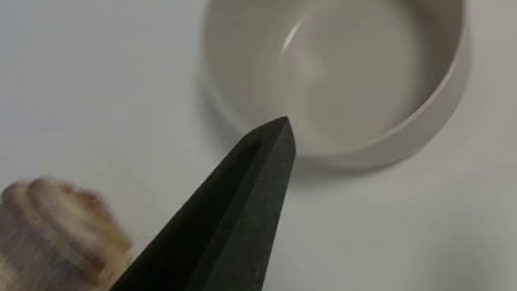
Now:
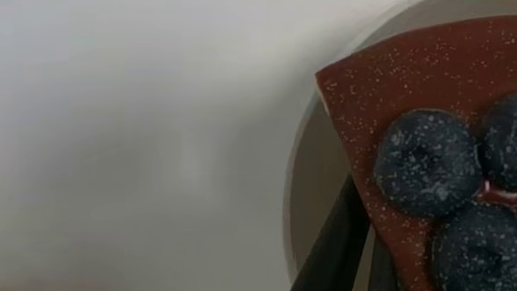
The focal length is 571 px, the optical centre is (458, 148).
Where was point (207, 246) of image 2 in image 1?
[193, 143]
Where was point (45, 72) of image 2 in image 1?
[82, 62]
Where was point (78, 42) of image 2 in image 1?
[101, 39]
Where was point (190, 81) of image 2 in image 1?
[171, 46]
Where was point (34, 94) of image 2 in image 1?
[77, 77]
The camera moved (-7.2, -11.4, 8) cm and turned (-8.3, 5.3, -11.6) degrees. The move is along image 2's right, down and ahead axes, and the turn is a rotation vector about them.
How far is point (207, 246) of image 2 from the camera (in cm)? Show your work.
In image 1: (193, 143)
Lens distortion: small
Without the rotation = (193, 143) rotated by (8.3, -5.3, 11.6) degrees = (136, -5)
Parallax in y = -5 - 246 = -251 px
Pixels from centre = -5 - 148 = -153 px
Depth = (focal length * move down - pixels from centre * move ahead) / parallax = (571 * (-11.4) - (-153) * 8) / (-251) = (-6509.4 - (-1224)) / (-251) = -5285.4 / (-251) = 21.1 cm
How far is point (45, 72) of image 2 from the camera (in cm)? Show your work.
In image 1: (82, 62)
Lens distortion: too large to triangulate
Depth by eye: about 21.9 cm
